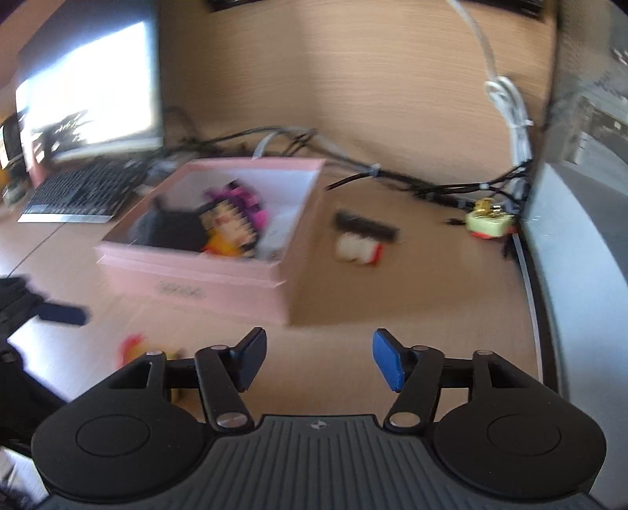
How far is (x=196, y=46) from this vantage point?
0.356 meters

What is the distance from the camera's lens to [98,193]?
378 millimetres

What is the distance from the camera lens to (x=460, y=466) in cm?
3.9

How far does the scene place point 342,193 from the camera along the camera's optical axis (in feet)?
1.288

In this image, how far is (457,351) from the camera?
0.209m

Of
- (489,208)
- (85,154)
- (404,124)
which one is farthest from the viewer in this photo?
(85,154)

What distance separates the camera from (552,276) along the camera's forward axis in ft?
0.649

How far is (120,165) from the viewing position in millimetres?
433

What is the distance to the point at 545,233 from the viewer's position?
226 mm

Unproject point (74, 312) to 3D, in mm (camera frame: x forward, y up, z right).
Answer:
(170, -35, -194)

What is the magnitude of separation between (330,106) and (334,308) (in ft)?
0.943

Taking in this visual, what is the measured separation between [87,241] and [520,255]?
1.871 ft

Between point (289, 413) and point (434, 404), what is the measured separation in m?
0.141

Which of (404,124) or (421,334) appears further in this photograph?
(404,124)

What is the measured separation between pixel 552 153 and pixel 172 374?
357 mm

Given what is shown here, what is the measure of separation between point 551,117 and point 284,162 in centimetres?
30.7

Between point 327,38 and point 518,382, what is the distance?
1.359 ft

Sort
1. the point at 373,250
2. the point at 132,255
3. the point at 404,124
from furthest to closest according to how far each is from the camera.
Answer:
the point at 404,124, the point at 373,250, the point at 132,255

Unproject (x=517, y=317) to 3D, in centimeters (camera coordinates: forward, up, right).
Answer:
(22.7, -4.7, 18.5)

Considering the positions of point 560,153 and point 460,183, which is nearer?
point 560,153

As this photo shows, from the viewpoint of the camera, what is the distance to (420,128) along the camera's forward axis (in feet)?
1.114

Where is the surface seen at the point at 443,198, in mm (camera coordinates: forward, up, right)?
(364, 94, 166)
